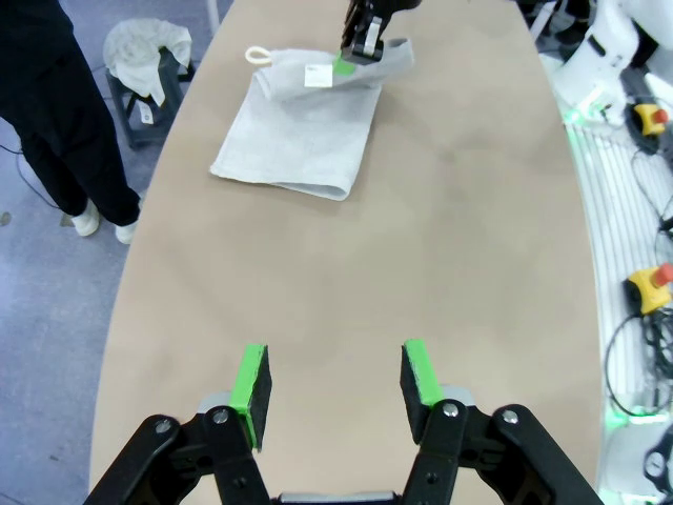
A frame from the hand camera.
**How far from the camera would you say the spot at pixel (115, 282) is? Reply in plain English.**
Looks like 1277 mm.

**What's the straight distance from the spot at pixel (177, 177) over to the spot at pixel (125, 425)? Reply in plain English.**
It's about 302 mm.

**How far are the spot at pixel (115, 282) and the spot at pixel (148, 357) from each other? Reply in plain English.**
roughly 1107 mm

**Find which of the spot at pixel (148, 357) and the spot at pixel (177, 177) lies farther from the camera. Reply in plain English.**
The spot at pixel (177, 177) is the more distant one.

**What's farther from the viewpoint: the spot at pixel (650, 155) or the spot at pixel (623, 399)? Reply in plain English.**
I'd go with the spot at pixel (650, 155).

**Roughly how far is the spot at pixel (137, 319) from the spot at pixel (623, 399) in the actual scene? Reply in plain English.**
Just about 765 mm.

